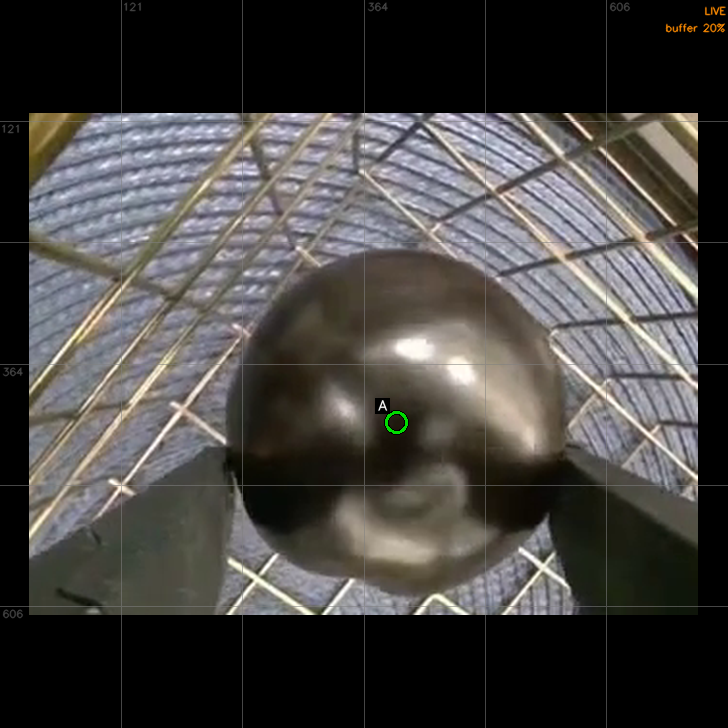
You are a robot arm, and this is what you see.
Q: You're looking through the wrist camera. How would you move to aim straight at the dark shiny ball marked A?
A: left by 0.3 cm / up by 1.8 cm
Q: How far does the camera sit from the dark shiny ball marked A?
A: 8.8 cm
